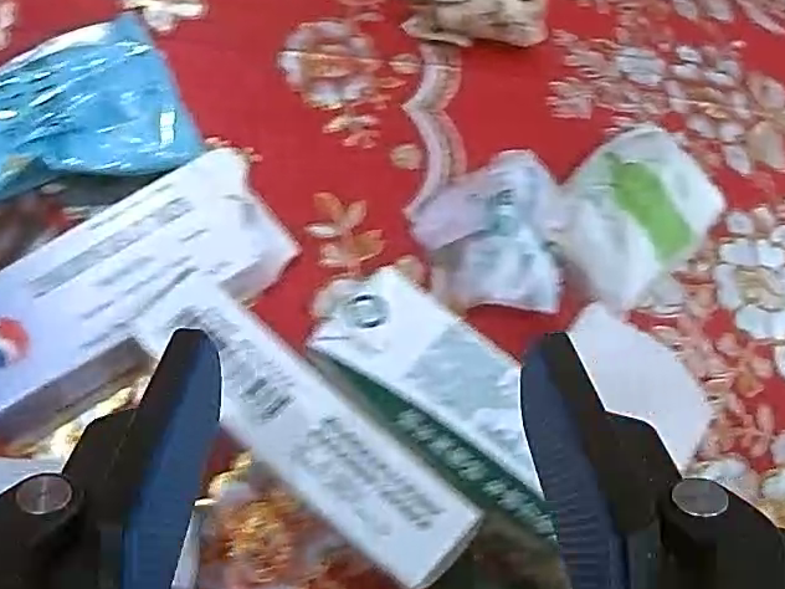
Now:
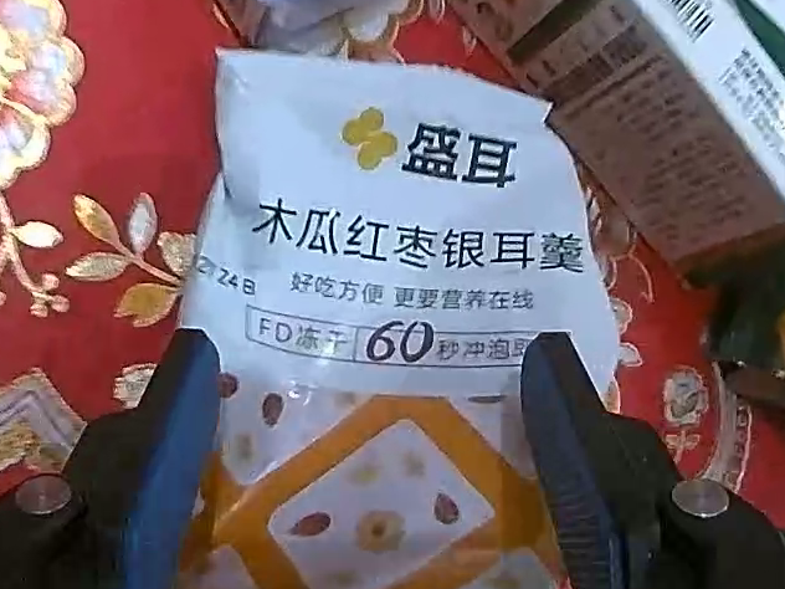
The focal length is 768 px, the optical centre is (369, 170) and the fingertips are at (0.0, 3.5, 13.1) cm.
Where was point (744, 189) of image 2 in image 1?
[336, 539]
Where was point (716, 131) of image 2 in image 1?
[293, 497]
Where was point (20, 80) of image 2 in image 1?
out of view
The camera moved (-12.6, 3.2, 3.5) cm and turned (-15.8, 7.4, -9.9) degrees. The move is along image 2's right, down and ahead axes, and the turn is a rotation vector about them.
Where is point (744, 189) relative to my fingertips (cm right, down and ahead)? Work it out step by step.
Same point in image 1: (336, 539)
Lens distortion: too large to triangulate
Estimated depth ≈ 15.4 cm
Right of the camera ≈ 8.2 cm
Down from the camera ≈ 0.4 cm
Offset = (right, down, depth) − fingertips = (8.2, 0.4, 15.4) − (0.0, 3.5, 13.1) = (8.2, -3.1, 2.3) cm
Between the fingers? no
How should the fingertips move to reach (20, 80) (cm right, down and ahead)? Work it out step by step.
Same point in image 1: out of view, so can't triangulate
Estimated depth ≈ 15.3 cm
Right of the camera ≈ -7.5 cm
Down from the camera ≈ -2.0 cm
Offset = (right, down, depth) − fingertips = (-7.5, -2.0, 15.3) − (0.0, 3.5, 13.1) = (-7.5, -5.5, 2.2) cm
Between the fingers? no
